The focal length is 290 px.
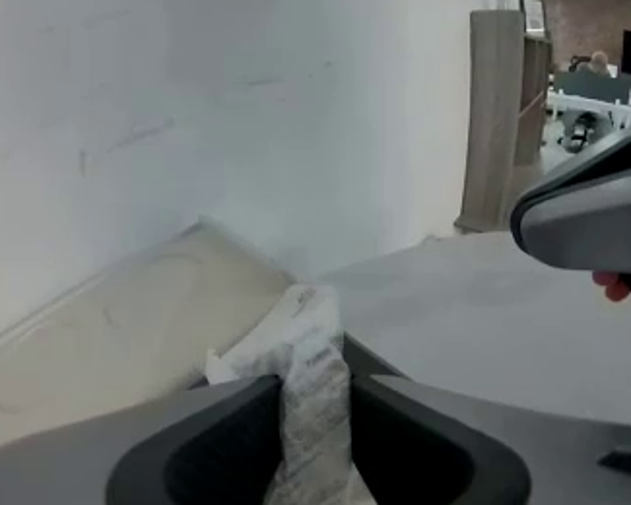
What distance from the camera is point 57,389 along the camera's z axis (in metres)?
0.135

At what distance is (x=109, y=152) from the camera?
0.663 feet

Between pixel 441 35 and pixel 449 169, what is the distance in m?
0.334

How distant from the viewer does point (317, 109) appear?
1.121 ft

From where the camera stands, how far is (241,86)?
0.863ft

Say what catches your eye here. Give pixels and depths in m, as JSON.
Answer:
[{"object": "lid", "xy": [105, 331], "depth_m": 0.171}, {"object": "packet", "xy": [313, 459], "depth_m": 0.087}]

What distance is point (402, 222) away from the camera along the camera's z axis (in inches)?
24.01

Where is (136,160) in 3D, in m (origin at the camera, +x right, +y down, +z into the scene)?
(-0.152, -0.077, 0.220)

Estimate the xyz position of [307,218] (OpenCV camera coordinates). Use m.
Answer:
(-0.011, -0.046, 0.396)

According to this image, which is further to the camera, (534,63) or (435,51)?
(534,63)

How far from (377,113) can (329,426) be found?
446mm

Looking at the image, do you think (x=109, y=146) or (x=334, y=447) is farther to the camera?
(x=109, y=146)

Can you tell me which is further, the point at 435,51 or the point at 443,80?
the point at 443,80

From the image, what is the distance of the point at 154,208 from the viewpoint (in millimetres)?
247

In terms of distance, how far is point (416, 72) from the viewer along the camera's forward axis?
1.543 feet

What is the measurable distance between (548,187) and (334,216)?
13.69 inches

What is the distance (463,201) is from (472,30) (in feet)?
1.664

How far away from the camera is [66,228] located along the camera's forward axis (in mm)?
196
